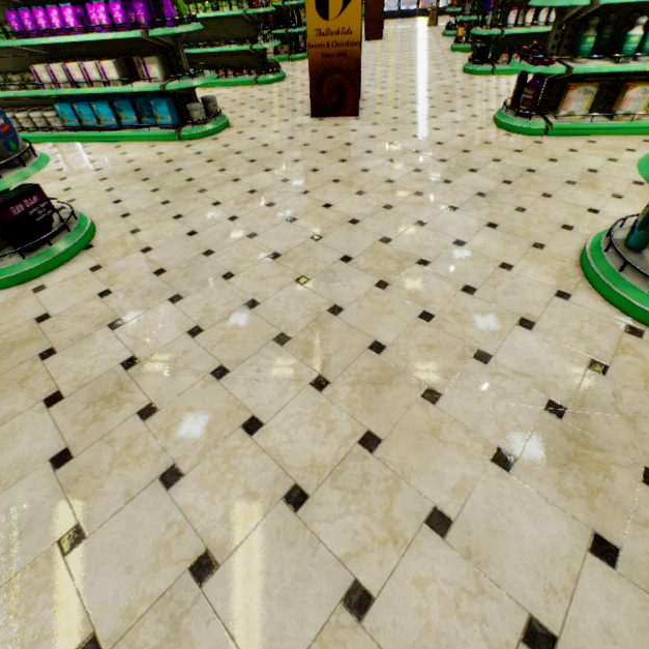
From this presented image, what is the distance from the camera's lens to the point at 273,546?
1390mm

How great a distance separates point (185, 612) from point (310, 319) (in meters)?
1.60

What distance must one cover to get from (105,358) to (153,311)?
47 cm

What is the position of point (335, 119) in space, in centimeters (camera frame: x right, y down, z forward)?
(19, -351, 565)

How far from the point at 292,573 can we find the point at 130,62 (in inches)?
268

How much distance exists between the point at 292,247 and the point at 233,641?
8.32 feet

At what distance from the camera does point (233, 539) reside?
4.64ft

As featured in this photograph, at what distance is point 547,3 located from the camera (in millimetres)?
3800

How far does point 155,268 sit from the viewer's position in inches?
113

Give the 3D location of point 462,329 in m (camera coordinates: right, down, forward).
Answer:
(0.90, 0.03, 2.16)

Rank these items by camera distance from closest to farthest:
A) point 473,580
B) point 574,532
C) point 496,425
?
point 473,580 < point 574,532 < point 496,425

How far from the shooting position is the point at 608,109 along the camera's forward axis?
4.47 m

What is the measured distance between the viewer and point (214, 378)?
79.1 inches

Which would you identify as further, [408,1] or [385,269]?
[408,1]

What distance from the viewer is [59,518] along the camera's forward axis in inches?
59.7

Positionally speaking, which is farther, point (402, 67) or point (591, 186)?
point (402, 67)

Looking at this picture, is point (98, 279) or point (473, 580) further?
point (98, 279)

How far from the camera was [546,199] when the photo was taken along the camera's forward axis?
10.8ft

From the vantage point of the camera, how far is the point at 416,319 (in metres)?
2.25

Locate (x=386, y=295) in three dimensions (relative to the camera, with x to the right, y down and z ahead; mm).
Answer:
(456, -213, 2435)

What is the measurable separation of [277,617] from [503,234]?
305 centimetres

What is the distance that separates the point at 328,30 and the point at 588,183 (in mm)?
4405

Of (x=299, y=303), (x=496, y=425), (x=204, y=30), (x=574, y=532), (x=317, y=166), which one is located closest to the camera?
(x=574, y=532)
